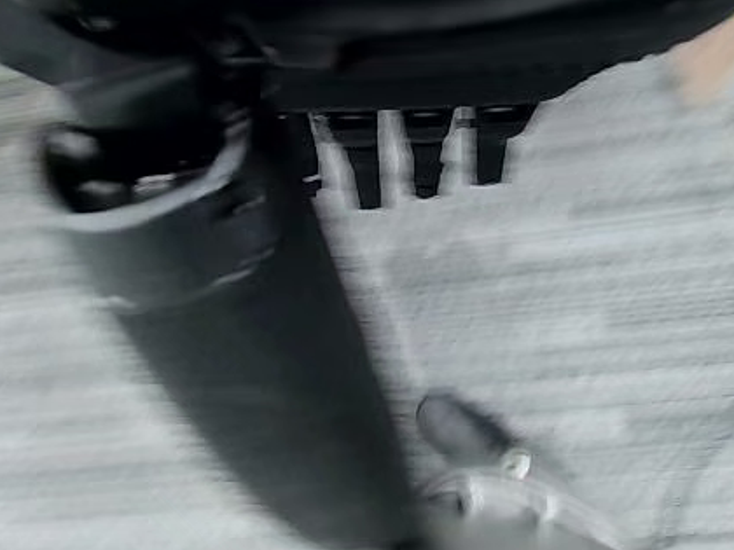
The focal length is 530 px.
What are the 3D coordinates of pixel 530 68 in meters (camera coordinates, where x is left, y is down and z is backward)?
(-0.020, -0.026, -0.064)

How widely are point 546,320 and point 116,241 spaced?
571 mm

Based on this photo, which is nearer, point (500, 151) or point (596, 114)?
point (500, 151)

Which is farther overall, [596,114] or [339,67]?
[596,114]

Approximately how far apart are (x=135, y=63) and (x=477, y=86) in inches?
1.64

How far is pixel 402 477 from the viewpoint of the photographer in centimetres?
12.7

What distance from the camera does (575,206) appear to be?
594mm

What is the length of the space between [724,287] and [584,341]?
15.7 centimetres

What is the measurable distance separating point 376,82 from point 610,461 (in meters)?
0.604

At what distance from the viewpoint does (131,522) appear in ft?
2.065

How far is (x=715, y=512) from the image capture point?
55.0 cm

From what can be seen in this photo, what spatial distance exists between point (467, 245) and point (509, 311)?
0.088 metres

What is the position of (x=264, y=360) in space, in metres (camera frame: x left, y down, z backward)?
(0.016, 0.014, -0.086)

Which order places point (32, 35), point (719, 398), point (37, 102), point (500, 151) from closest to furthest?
point (32, 35), point (500, 151), point (719, 398), point (37, 102)

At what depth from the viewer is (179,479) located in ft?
2.050

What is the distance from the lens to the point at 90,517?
639 millimetres

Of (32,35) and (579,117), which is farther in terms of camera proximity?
(579,117)

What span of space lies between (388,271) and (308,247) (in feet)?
1.765

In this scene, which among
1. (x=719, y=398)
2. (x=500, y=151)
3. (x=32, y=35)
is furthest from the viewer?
(x=719, y=398)

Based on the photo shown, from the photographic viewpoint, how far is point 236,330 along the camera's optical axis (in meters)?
0.080

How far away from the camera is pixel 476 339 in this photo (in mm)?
596

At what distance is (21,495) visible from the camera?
65.6 cm

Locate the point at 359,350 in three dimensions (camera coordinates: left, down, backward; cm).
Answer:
(0.1, 1.4, -9.9)
